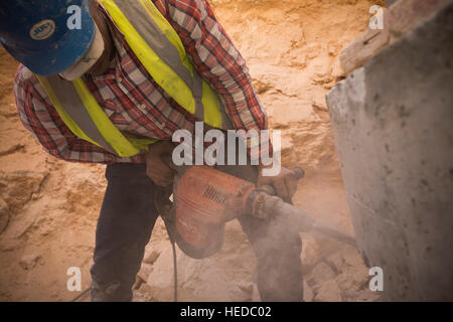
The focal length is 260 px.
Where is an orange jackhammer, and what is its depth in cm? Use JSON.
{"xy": [223, 206], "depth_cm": 77.2}
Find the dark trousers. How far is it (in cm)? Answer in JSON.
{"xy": [139, 225], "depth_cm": 89.9}
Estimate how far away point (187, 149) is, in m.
0.857
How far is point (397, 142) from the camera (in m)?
0.415
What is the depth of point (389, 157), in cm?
43.3
